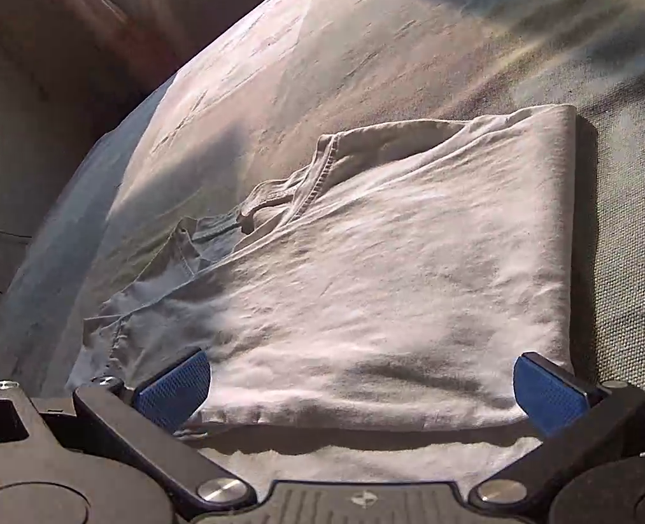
<question>Need the closer of the spot at pixel x=384, y=414 and the spot at pixel x=103, y=13 to the camera.</question>
<answer>The spot at pixel x=384, y=414, I think.</answer>
<question>For this image, determine the depth of the spot at pixel x=317, y=467.</question>
<answer>196 millimetres, roughly.</answer>
<question>How far back from the lens is the spot at pixel x=374, y=420?</question>
<answer>It's 184 millimetres away.</answer>
<question>Relative to the camera, is the spot at pixel x=339, y=250 farther off than the spot at pixel x=554, y=120?</question>
<answer>Yes.</answer>
<question>How much distance separates the camera from the spot at pixel x=337, y=63?</question>
<answer>The spot at pixel x=337, y=63 sits about 463 millimetres away.</answer>
